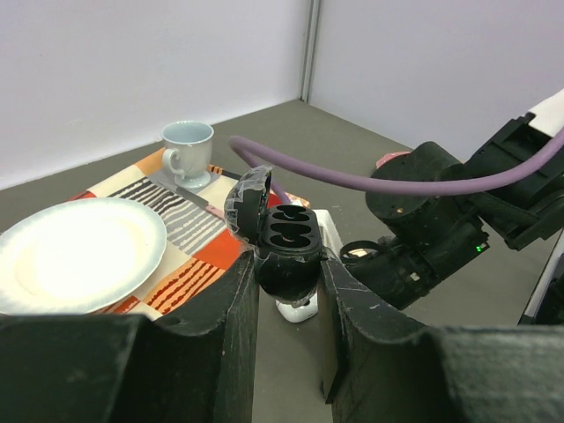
Tell me the distance between the camera and the spot at x=383, y=207.
Approximately 9.9 inches.
How far is the spot at x=364, y=212 from where the picture was taken?
Around 23.6 inches.
What's the z-distance of the spot at x=76, y=300 from the camera?
It's about 14.8 inches away.
Let me know whether the spot at x=155, y=295 is farther from the camera than 10 inches. Write 1 for yes and 0 for no.
1
Between the spot at x=145, y=391 and the spot at x=408, y=264, which is nearer the lens?
The spot at x=145, y=391 is closer to the camera.
What's the depth to the spot at x=346, y=42?
That's 35.1 inches.
